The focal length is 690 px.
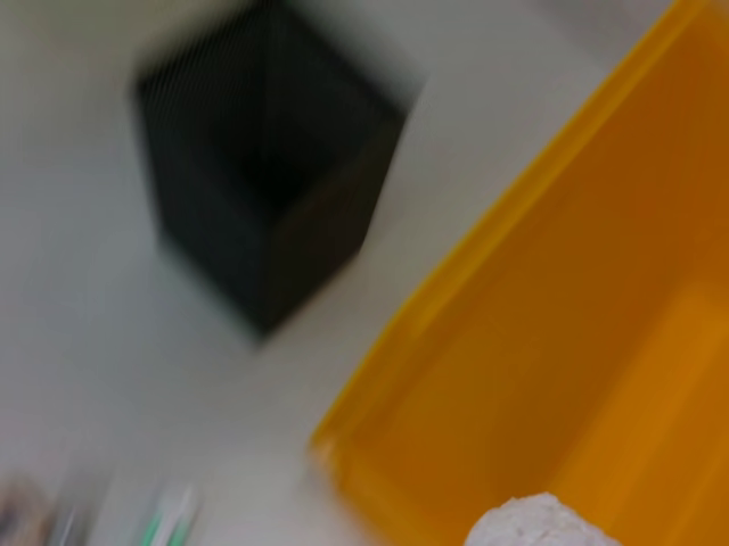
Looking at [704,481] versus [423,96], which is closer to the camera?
[704,481]

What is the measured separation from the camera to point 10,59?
14.40 inches

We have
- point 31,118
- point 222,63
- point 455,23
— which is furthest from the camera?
point 455,23

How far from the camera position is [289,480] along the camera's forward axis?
304mm

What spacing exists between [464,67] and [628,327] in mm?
182

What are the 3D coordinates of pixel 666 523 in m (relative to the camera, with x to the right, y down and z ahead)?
(0.135, 0.114, 0.319)

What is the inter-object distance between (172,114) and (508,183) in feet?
0.647

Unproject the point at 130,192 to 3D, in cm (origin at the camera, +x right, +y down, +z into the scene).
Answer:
(-12.1, -4.1, 34.7)

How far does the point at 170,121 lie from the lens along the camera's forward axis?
10.11 inches

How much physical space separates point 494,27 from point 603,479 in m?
0.278

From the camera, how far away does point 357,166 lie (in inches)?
10.23

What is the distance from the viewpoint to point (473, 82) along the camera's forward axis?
1.366 ft

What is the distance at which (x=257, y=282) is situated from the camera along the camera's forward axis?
28.0 centimetres

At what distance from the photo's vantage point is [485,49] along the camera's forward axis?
1.407 feet

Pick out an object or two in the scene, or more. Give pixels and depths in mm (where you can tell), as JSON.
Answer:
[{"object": "paper ball", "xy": [535, 526]}, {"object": "pen holder", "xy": [268, 170], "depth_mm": 351}]

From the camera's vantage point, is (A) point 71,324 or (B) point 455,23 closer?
(A) point 71,324

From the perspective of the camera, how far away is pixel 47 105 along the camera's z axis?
0.360m
